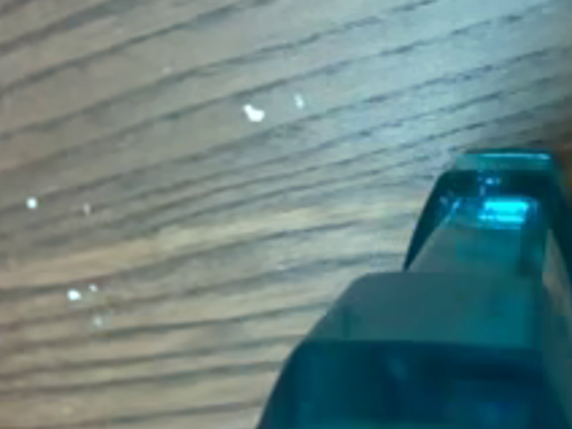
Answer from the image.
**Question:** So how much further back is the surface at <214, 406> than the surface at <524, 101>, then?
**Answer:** 36 millimeters

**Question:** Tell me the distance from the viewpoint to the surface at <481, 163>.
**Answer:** 181 millimeters

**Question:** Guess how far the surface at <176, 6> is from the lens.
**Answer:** 202 millimeters

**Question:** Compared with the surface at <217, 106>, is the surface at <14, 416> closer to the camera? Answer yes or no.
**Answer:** No

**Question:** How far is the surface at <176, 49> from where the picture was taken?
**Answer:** 204 millimeters

